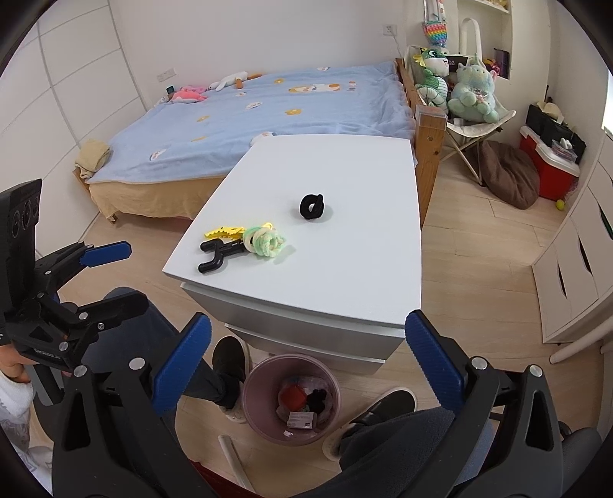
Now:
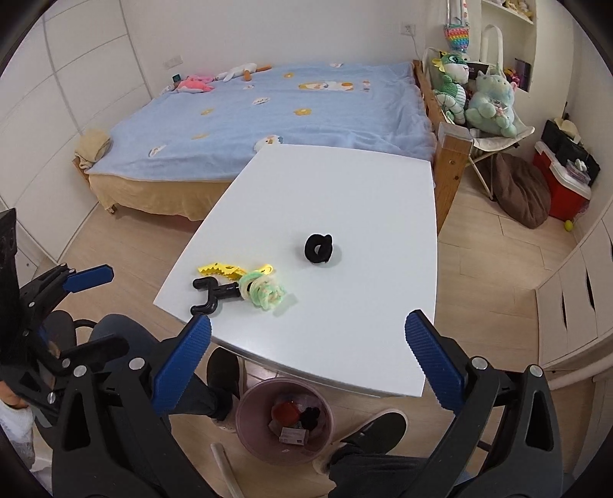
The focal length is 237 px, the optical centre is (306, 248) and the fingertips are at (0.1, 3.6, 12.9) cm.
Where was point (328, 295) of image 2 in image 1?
[322, 243]
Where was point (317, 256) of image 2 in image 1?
[311, 213]
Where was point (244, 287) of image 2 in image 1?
[247, 240]
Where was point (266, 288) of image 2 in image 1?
[267, 235]
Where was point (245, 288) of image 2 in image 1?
[248, 241]
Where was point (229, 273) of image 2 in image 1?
[234, 233]
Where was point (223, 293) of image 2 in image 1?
[228, 249]
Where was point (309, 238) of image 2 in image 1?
[303, 199]
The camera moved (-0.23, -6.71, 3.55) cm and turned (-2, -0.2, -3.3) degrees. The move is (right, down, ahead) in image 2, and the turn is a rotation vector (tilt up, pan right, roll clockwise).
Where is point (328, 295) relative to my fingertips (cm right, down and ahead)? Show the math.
In image 1: (322, 243)
Lens distortion: small
With the camera's turn undone = (322, 243) rotated by (2, 0.2, 3.3) degrees = (323, 236)
Parallax in y = 236 - 295 = -59 px
Pixels from centre = 236 - 248 = -12 px
Depth = (focal length × move down - pixels from centre × move ahead) / parallax = (237 × (-6.71) - (-12) × 3.55) / (-59) = (-1590.27 - (-42.6)) / (-59) = -1547.67 / (-59) = 26.2 cm
Right of the camera ≈ 2.5 cm
Down from the camera ≈ 5.4 cm
Offset = (right, down, depth) - fingertips = (2.5, 5.4, 26.2) - (0.1, 3.6, 12.9) = (2.4, 1.8, 13.3) cm
If I closed now, would that point be between the fingertips? no
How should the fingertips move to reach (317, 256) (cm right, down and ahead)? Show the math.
In image 1: (311, 213)
Lens distortion: small
With the camera's turn undone = (311, 213) rotated by (2, 0.2, 3.3) degrees = (314, 205)
Parallax in y = 205 - 256 = -51 px
Pixels from centre = 205 - 248 = -43 px
Depth = (focal length × move down - pixels from centre × move ahead) / parallax = (237 × (-6.71) - (-43) × 3.55) / (-51) = (-1590.27 - (-152.65)) / (-51) = -1437.62 / (-51) = 28.2 cm
Right of the camera = (x - centre x) × depth / focal length = (317 - 306) × 28.2 / 237 = 1.3 cm
Down from the camera = (y - centre y) × depth / focal length = (256 - 248) × 28.2 / 237 = 1.0 cm
Offset = (right, down, depth) - fingertips = (1.3, 1.0, 28.2) - (0.1, 3.6, 12.9) = (1.2, -2.6, 15.3) cm
If I closed now, would that point be between the fingertips? no
